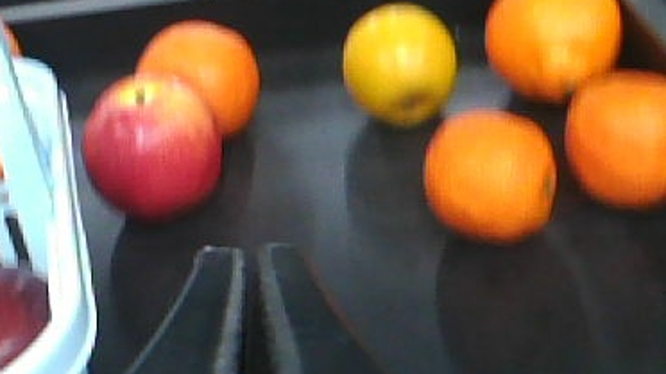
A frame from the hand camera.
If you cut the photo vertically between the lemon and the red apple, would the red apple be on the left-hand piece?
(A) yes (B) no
(A)
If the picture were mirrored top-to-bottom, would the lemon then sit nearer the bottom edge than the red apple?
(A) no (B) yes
(B)
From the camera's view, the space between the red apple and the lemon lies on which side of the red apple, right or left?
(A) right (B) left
(A)
